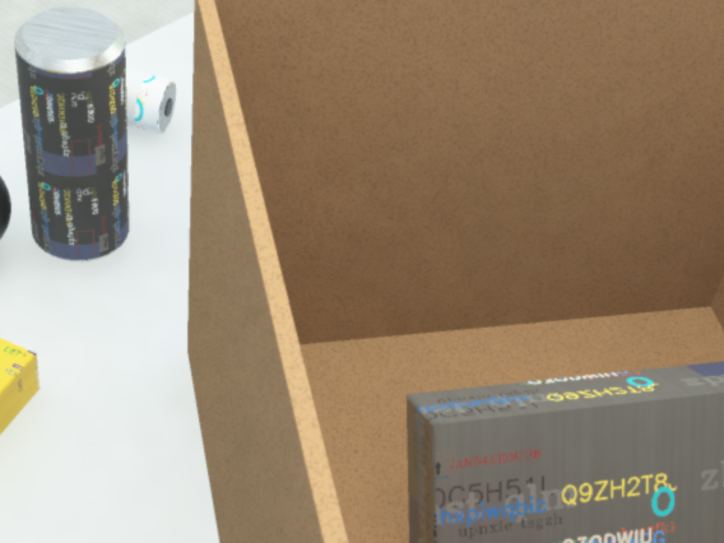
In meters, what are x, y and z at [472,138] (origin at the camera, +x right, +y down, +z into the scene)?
(0.051, -0.062, 0.616)

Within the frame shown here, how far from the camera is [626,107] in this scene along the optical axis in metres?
0.623

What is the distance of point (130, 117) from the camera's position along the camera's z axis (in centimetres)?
79.1

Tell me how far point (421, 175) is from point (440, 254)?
0.057m

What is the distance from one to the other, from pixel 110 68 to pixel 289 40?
0.126m

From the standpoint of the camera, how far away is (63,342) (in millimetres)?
680

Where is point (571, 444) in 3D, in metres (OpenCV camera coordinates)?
(0.089, 0.073, 0.560)

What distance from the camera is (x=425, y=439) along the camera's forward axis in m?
0.557

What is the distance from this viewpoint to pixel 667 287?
72.5 cm

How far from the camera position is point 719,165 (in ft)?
2.181

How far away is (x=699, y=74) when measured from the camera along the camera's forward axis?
2.028 ft

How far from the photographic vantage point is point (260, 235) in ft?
1.417

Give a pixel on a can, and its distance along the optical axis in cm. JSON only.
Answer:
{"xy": [74, 131], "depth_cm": 65.5}
